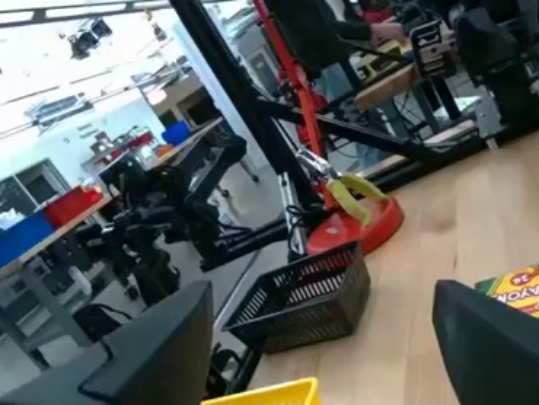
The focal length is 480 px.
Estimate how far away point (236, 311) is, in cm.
53.4
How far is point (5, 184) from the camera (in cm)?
468.6
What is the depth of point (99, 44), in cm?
498.9
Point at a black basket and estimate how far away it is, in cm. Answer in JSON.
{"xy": [302, 324], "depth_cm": 46.5}
